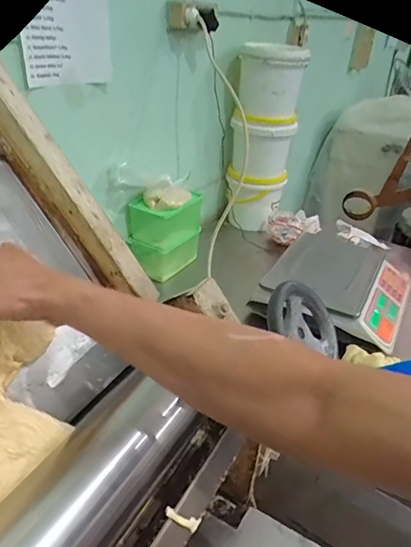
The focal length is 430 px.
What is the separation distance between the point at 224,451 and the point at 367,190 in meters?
1.87

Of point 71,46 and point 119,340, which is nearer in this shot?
point 119,340

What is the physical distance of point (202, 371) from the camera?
0.37m

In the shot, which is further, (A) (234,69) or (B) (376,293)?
(A) (234,69)

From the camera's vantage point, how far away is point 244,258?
4.885ft

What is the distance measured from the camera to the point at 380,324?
101.4 cm

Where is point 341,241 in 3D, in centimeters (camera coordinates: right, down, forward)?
(39.1, -9.3, 122.4)

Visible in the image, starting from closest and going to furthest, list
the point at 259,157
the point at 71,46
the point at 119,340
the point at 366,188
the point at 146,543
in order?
the point at 119,340 → the point at 146,543 → the point at 71,46 → the point at 259,157 → the point at 366,188

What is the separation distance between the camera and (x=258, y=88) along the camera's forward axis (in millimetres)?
1252

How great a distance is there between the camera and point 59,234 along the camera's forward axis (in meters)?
0.62

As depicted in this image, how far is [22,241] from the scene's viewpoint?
0.59 metres

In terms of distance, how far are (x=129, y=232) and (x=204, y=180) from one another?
365 millimetres

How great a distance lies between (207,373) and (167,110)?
0.91 m

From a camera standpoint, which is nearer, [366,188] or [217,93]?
[217,93]

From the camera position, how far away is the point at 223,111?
1.21m

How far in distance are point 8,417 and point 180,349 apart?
217mm

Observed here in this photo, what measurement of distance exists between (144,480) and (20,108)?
19.51 inches

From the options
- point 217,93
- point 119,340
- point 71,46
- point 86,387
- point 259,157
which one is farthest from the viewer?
point 259,157

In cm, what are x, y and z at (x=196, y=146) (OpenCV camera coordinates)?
(-2.8, -38.6, 128.9)

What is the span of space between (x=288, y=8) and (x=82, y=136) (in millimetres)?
960

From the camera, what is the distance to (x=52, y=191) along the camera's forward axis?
1.936 ft

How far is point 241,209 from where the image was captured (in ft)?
4.53

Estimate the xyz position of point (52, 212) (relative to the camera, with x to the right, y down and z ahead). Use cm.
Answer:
(-21.9, -8.7, 61.1)
